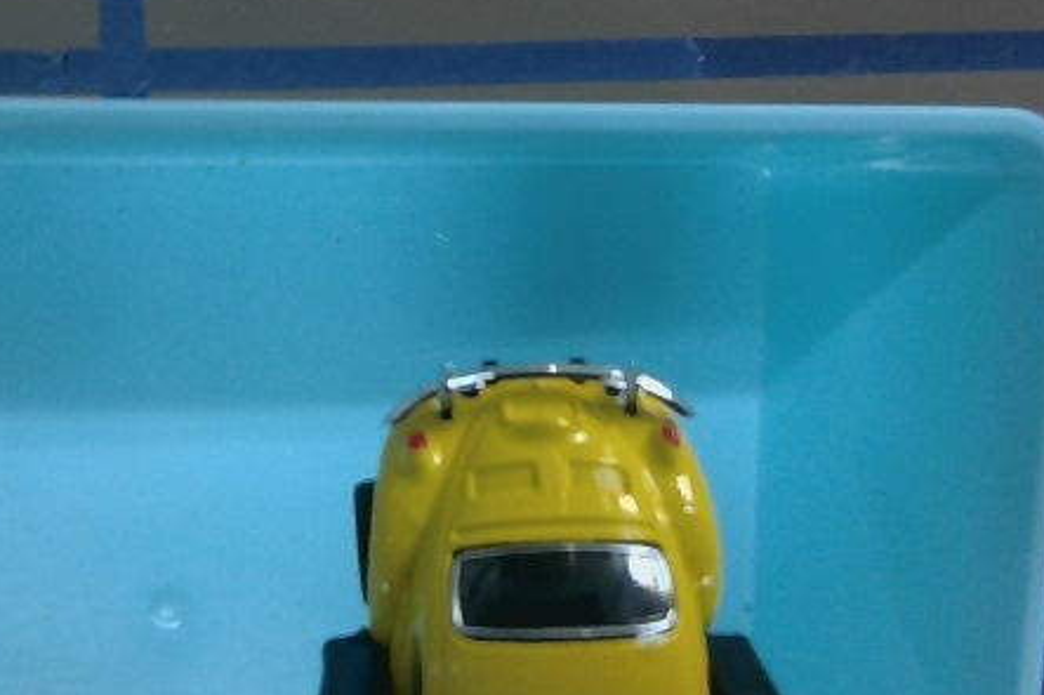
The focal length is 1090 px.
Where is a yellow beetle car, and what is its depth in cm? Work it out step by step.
Pixel: (547, 658)
Endpoints: (368, 616), (715, 616)
Apparent size = 715 − 368 = 347 px
Actual size ≈ 4.6 cm
Distance = focal length × actual size / apparent size = 1090 × 4.6 / 347 = 14.4 cm
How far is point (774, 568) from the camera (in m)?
0.274
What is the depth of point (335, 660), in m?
0.147
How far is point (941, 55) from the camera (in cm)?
27.6
